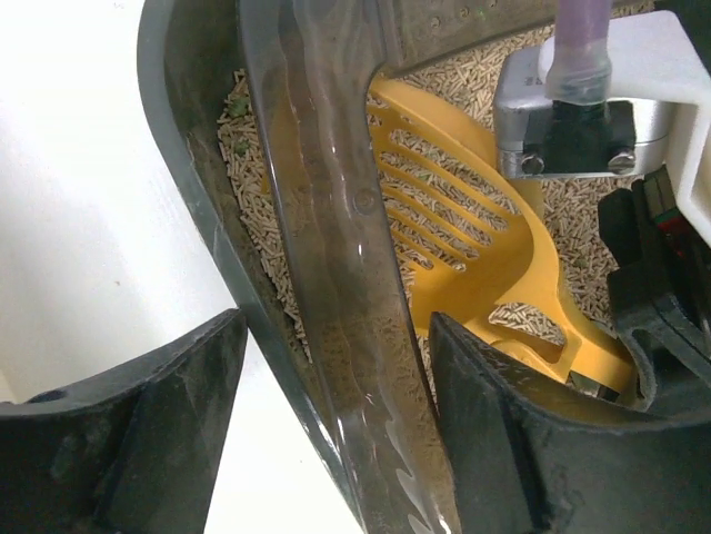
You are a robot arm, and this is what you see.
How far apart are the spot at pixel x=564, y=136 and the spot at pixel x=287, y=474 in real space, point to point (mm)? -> The distance separating the spot at pixel x=564, y=136 and the spot at pixel x=287, y=474 is roughly 206 millimetres.
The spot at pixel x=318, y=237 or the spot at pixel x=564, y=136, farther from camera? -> In terms of distance to the camera, between the spot at pixel x=318, y=237 and the spot at pixel x=564, y=136 the larger belongs to the spot at pixel x=318, y=237.
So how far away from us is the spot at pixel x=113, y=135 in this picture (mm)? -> From the lens, the spot at pixel x=113, y=135 is about 194 millimetres away.
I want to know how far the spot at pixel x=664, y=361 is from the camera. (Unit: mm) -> The spot at pixel x=664, y=361 appears at a camera distance of 124 millimetres.
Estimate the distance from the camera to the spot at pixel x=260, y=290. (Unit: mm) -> The depth of the spot at pixel x=260, y=290 is 156 millimetres.
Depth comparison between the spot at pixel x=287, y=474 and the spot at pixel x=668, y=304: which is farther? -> Of the spot at pixel x=287, y=474 and the spot at pixel x=668, y=304, the camera is farther from the spot at pixel x=287, y=474.
